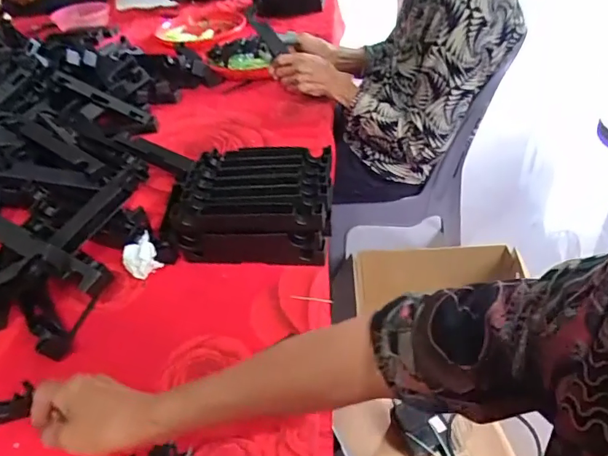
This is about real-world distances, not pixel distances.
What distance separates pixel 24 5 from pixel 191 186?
5.418 feet

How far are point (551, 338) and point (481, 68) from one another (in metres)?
0.654

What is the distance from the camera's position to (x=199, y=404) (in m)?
0.406

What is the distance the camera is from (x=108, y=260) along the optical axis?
2.398 ft

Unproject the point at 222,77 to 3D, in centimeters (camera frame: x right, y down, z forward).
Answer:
(-19.6, -36.5, 119.5)

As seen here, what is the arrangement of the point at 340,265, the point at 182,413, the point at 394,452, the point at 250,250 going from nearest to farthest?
the point at 182,413
the point at 250,250
the point at 394,452
the point at 340,265

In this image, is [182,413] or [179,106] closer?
[182,413]

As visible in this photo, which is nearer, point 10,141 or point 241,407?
point 241,407

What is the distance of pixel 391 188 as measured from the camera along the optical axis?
103.8cm

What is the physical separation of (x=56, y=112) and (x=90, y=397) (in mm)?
742

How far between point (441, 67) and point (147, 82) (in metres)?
0.625

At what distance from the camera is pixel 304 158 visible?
0.727m

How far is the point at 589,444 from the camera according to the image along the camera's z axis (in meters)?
0.246

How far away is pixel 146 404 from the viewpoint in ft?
1.347

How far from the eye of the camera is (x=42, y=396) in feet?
1.487

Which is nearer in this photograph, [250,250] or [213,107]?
[250,250]

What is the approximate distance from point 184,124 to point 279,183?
453 mm

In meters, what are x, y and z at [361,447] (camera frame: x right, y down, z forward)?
(0.092, 0.350, 0.771)

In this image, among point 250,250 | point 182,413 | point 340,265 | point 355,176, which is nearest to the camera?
point 182,413

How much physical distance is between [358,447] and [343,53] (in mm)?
773

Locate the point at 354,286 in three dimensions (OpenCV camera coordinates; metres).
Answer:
(0.123, 0.140, 1.170)

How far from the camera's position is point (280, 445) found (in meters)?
0.473

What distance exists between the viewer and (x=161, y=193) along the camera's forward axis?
2.711ft
